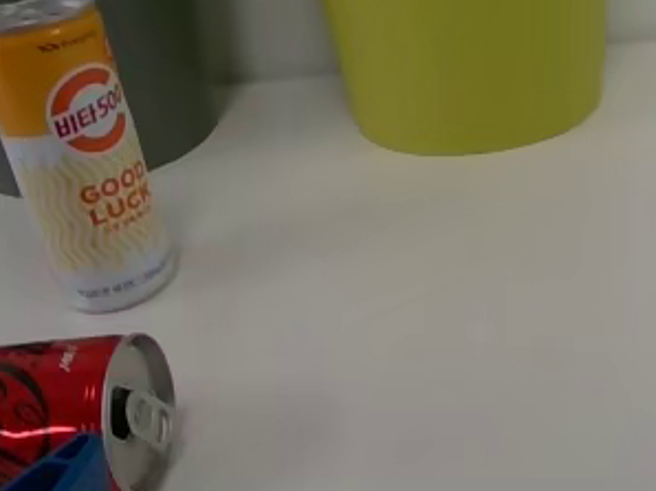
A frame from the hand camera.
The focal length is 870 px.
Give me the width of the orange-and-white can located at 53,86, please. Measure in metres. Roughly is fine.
0.05m or so.
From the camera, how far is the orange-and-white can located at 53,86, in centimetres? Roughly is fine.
I'd say 34cm.
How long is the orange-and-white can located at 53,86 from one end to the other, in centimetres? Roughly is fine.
Estimated 14cm.
